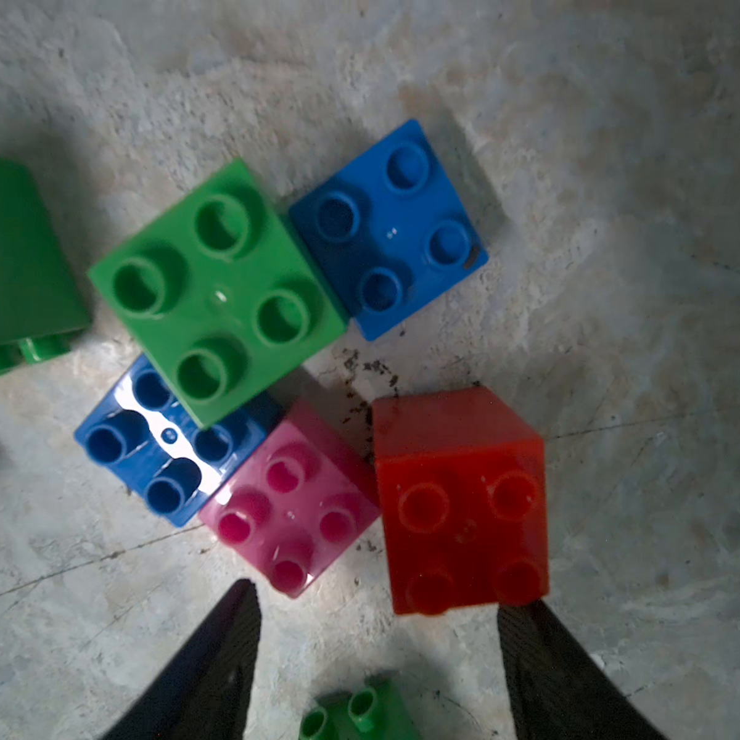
<question>If a pointer landed on the green brick at <213, 286> when it was meant for the red lego brick at <459, 453>, which direction would correct it, left or right?</question>
<answer>right</answer>
<question>Suppose someone mistakenly exchanged the positions of the red lego brick at <459, 453> and the green brick at <213, 286>. Would the red lego brick at <459, 453> end up on the right or left of the green brick at <213, 286> from this camera's view?</question>
<answer>left</answer>
<question>Scanning the photo bottom row first and moving up, which gets encountered earlier, the red lego brick at <459, 453> or the green brick at <213, 286>?</question>
<answer>the red lego brick</answer>
